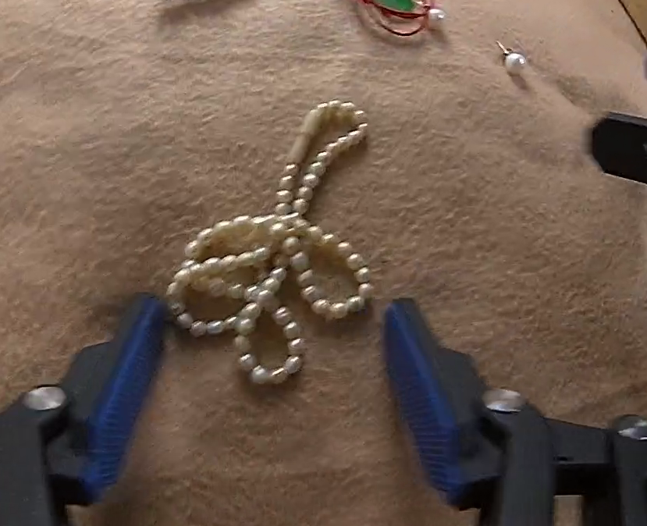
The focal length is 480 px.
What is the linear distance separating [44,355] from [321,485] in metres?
0.08

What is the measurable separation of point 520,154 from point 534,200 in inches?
0.71

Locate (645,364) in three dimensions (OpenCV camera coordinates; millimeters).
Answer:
(119, 42, 147)

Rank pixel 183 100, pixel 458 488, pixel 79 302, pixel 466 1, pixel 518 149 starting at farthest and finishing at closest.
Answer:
pixel 466 1 → pixel 518 149 → pixel 183 100 → pixel 79 302 → pixel 458 488

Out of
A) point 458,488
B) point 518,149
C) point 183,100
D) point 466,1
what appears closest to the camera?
point 458,488

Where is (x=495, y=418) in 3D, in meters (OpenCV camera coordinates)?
(0.031, 0.029, 0.081)

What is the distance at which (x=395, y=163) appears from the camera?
0.482 feet

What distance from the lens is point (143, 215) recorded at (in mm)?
124

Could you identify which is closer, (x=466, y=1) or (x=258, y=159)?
(x=258, y=159)

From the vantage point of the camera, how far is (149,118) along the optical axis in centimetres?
13.2

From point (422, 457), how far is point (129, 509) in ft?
0.23

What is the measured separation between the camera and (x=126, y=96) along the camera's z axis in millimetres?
133

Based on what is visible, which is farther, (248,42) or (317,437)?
(248,42)

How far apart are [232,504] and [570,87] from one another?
0.20 metres

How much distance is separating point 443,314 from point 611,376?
0.07m

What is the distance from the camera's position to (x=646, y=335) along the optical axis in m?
0.15

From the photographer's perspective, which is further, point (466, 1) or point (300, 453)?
point (466, 1)

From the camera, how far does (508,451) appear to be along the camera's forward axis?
7.4cm

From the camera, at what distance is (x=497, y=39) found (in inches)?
7.08

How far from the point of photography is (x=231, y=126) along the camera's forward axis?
138 mm

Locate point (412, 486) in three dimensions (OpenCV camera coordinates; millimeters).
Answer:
(25, 61, 119)

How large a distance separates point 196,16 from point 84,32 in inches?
1.59

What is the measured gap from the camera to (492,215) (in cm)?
14.9
